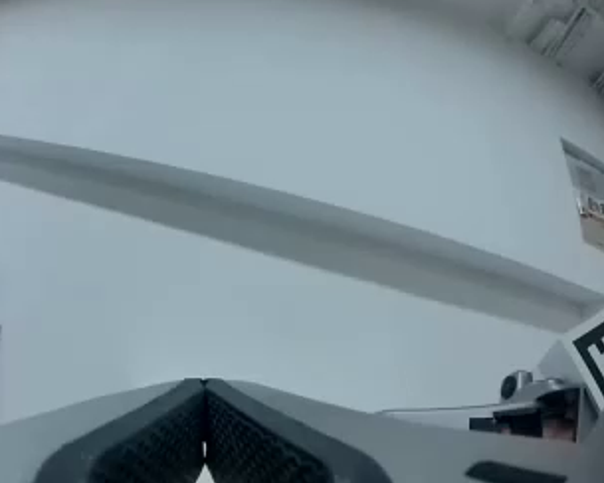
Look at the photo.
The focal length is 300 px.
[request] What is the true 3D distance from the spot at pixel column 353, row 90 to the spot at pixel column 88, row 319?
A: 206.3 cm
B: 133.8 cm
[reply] B
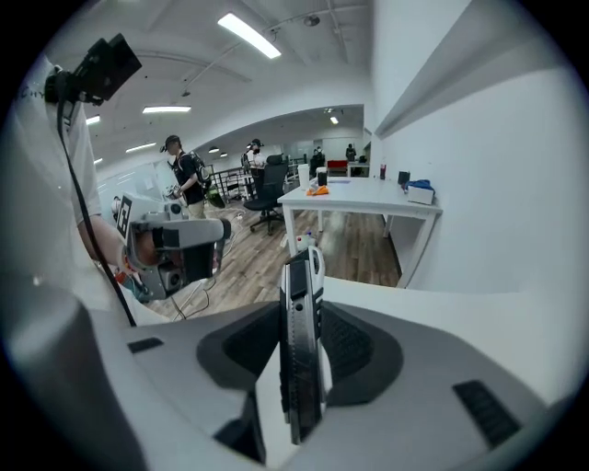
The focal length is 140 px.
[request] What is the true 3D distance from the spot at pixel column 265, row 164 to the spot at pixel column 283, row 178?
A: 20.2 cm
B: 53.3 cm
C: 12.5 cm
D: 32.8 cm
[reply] B
